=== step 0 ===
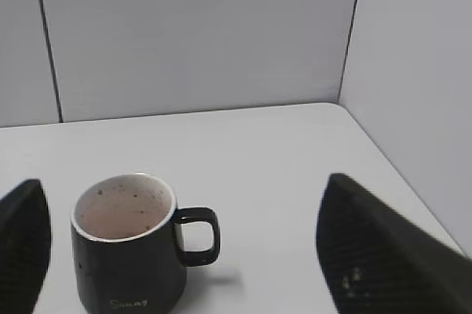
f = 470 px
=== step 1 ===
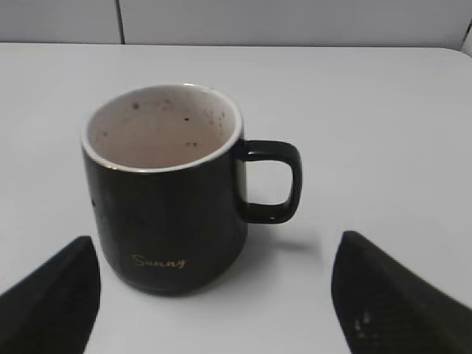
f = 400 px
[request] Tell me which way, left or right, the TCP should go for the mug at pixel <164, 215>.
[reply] left
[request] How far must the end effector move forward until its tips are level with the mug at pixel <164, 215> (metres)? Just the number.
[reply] 0.064
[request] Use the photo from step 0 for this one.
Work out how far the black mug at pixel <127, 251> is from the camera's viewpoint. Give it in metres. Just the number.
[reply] 0.322
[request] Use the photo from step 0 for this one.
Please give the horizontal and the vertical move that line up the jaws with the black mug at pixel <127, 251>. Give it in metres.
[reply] 0.038 left, 0.144 down
